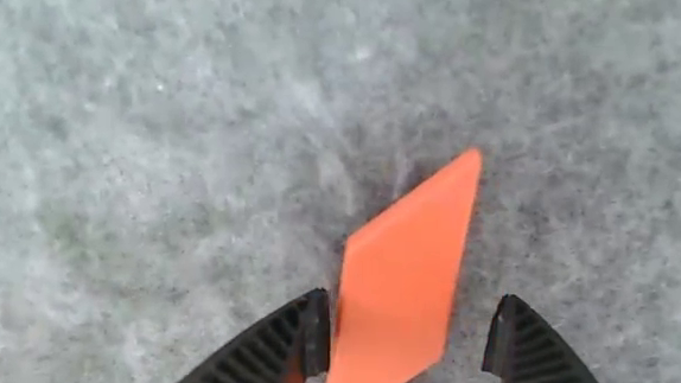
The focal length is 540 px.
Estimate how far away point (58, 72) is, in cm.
11.9
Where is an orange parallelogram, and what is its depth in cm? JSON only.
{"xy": [402, 259], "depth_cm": 12.0}
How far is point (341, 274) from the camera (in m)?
0.13
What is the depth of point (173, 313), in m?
0.13
